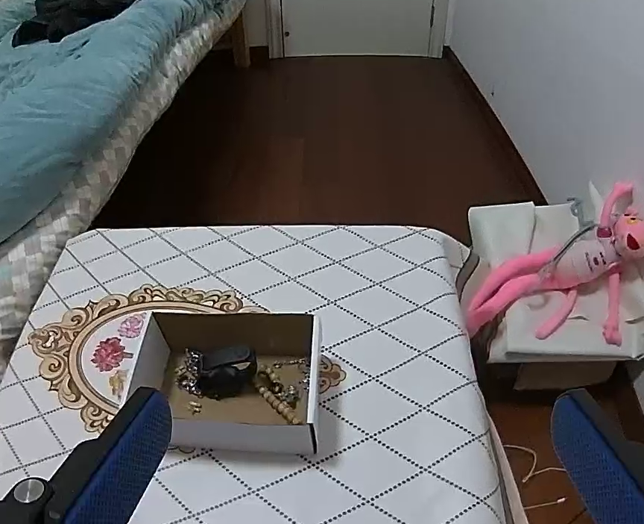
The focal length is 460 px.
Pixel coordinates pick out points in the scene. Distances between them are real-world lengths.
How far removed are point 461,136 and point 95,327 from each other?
5.042ft

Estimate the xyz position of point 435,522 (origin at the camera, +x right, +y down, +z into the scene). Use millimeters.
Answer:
(99, 238, 361)

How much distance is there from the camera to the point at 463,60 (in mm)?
2022

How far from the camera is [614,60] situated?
805 mm

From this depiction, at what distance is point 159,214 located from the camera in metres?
1.402

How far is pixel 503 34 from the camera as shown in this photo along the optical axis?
1.461m

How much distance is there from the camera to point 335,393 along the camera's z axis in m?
0.468

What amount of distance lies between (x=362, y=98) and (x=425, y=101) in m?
0.281

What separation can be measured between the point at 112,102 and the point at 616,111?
1.073 meters

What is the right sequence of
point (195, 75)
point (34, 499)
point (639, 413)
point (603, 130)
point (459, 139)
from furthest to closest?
point (195, 75), point (459, 139), point (603, 130), point (639, 413), point (34, 499)

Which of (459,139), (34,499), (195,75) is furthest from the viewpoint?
(195,75)

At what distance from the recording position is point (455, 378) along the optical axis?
469mm

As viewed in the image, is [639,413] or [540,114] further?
[540,114]

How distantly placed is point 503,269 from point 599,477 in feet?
2.839

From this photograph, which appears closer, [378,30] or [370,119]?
[370,119]

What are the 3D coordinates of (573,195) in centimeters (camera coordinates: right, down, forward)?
(66.6, -17.9, 108.5)

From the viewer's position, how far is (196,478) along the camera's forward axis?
0.401 meters

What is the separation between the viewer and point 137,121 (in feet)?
3.165

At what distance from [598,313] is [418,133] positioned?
109.5 centimetres

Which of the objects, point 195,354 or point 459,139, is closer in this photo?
point 195,354

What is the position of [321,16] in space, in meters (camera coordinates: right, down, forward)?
(-0.022, -1.271, 2.154)

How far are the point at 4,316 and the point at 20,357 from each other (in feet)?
0.322

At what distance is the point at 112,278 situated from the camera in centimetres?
59.4
